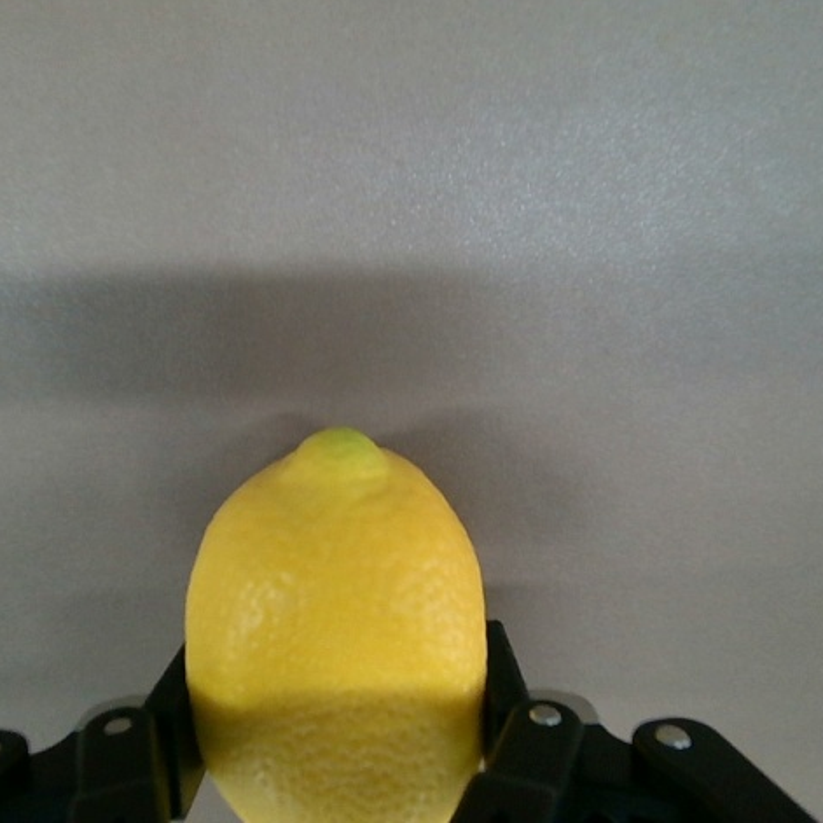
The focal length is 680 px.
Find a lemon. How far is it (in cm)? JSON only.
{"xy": [336, 603], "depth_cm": 11.3}
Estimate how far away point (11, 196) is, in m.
0.15
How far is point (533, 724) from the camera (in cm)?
11.2
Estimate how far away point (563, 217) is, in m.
0.15
